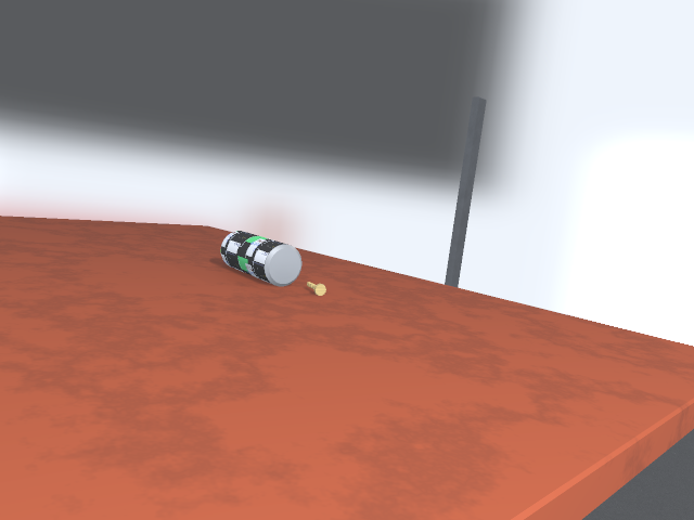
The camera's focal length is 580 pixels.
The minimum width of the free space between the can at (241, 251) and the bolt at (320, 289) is 1.7 cm.
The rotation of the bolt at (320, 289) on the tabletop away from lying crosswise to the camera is 62°.
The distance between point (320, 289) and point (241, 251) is 13.0 cm.
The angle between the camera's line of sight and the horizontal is 7°.
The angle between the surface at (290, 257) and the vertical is 0°.
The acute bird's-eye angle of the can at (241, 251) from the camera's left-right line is 53°.
